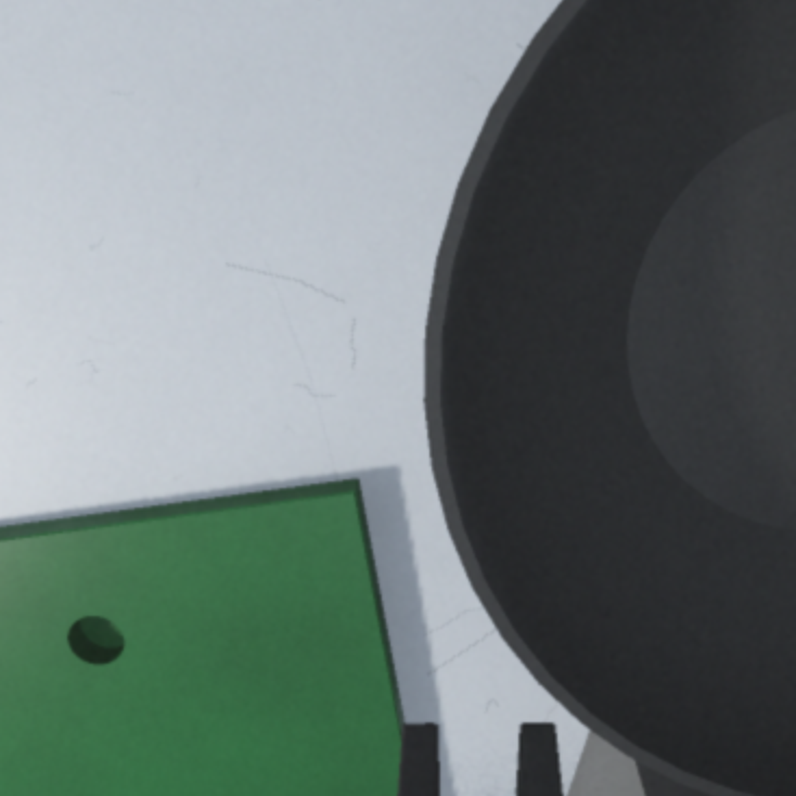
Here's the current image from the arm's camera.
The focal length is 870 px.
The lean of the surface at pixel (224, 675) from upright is 90 deg.
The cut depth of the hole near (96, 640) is 8 mm.
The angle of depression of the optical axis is 74 deg.
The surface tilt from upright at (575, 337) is 65 deg.
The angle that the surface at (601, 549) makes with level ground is 33 deg.
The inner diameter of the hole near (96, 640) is 14 mm.
